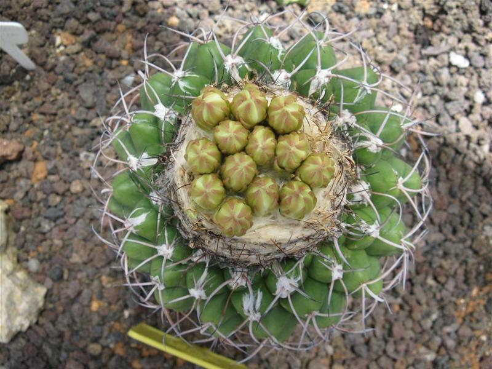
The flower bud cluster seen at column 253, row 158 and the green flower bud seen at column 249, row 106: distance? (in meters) Approx. 0.026 meters.
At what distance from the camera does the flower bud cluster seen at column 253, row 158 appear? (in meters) Approx. 0.350 meters.
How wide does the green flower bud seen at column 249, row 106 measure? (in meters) Approx. 0.022 meters.
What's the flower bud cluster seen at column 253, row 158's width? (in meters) Approx. 0.077 meters.
